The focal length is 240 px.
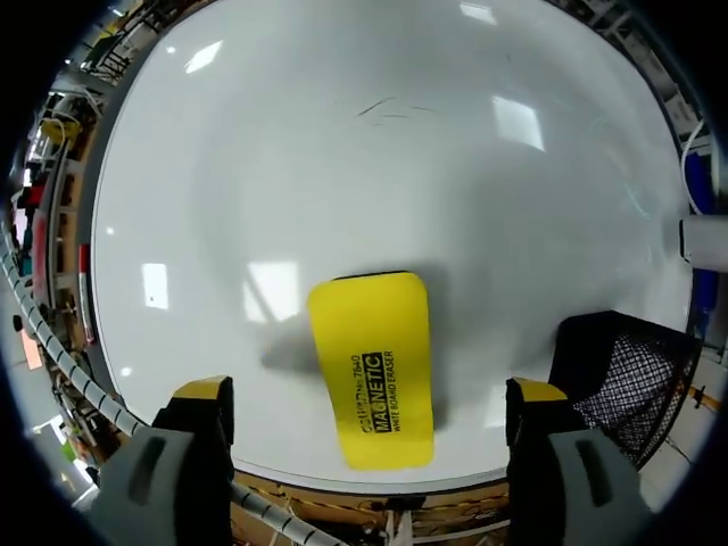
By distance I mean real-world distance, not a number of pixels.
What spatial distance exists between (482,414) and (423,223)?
0.415 feet

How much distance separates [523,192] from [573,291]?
0.074m

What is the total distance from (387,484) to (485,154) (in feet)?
0.784

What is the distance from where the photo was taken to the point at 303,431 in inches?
5.26

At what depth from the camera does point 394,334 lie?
0.097 metres

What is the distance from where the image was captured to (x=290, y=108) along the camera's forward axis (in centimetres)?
11.5

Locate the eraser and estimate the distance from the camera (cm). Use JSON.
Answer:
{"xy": [373, 370], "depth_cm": 9.8}

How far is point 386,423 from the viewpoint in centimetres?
10.0

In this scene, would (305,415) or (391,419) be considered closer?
(391,419)

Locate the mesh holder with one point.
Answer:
(619, 363)

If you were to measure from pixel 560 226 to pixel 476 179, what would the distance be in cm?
6.5

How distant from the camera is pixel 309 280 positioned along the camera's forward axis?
0.405ft

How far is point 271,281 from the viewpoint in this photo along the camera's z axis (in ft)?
0.409

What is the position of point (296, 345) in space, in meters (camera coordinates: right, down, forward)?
(-0.041, 0.038, 0.127)

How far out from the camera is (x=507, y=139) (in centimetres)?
11.0

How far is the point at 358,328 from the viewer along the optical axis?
98 mm

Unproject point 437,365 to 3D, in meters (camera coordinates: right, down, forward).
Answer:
(0.038, 0.049, 0.124)

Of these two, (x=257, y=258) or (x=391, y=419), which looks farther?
(x=257, y=258)
